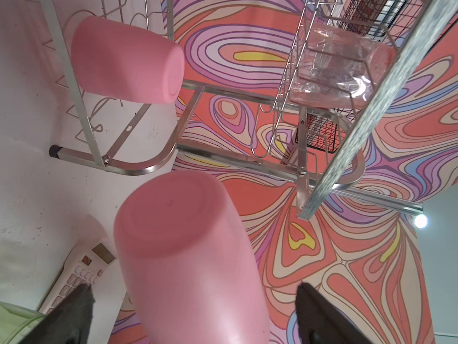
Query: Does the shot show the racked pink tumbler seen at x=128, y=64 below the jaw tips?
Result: No.
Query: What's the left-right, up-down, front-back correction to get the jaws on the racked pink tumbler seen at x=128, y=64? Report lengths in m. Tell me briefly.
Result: 0.062 meters left, 0.062 meters up and 0.194 meters forward, gripper frame.
